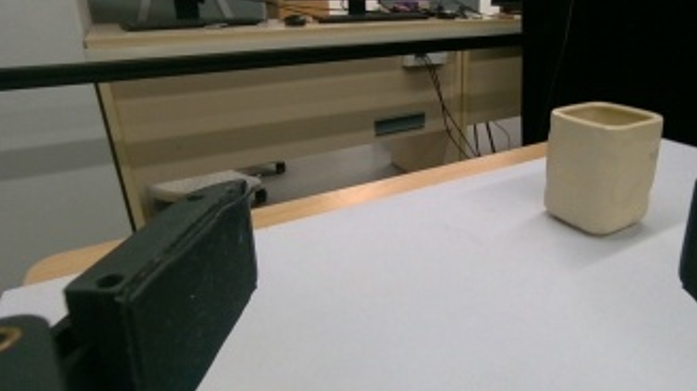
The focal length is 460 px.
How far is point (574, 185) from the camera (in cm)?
42.8
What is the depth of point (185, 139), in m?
1.381
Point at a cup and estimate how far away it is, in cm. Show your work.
Location: (606, 132)
Endpoints: (546, 163), (654, 174)
Size in pixels = sqrt((654 - 546)^2 + (174 - 163)^2) = 109 px
True size ≈ 9.8 cm
Depth = focal length * true size / size in pixels = 460 * 9.8 / 109 = 41.4 cm
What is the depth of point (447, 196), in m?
0.526
